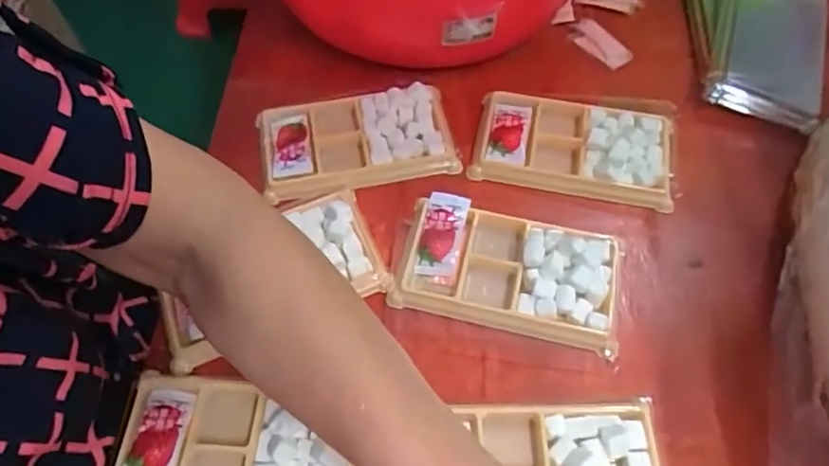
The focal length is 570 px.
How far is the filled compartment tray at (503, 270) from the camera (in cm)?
35.7
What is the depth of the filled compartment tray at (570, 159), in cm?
40.8
